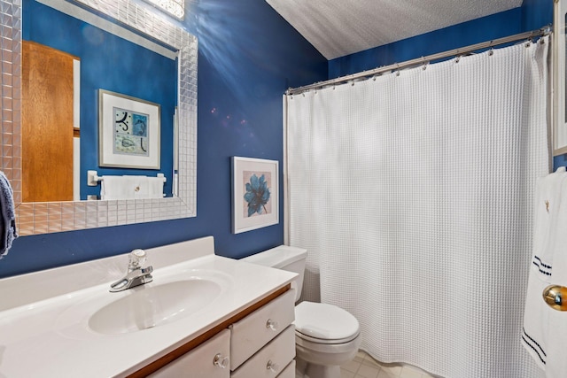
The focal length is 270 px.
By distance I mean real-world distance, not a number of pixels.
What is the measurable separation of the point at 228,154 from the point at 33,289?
1020mm

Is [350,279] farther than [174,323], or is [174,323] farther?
[350,279]

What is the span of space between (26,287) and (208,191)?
805 millimetres

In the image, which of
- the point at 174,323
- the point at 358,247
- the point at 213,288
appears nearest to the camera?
the point at 174,323

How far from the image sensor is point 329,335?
1.40 m

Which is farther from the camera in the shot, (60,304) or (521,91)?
(521,91)

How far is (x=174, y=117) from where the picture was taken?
4.21 feet

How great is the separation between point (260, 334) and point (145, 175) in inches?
32.1

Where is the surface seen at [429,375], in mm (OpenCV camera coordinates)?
(906, 1162, 1668)

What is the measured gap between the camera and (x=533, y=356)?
3.16 ft

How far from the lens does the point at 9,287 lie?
812 millimetres

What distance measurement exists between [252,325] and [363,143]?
1.35m

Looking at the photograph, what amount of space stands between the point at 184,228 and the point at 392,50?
87.5 inches

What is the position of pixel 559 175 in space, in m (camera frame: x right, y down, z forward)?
(0.93, -0.04, 0.90)

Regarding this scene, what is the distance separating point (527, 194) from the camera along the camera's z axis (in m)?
1.34

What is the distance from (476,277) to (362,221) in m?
0.68

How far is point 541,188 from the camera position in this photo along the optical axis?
1.08m

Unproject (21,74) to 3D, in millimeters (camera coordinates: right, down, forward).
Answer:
(-834, -364, 855)

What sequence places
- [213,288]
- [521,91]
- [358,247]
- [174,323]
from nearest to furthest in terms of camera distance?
1. [174,323]
2. [213,288]
3. [521,91]
4. [358,247]

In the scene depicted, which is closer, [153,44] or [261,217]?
[153,44]

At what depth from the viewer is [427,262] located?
1.62 meters

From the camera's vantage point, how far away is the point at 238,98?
1645 mm

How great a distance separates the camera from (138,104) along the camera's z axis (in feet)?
3.78
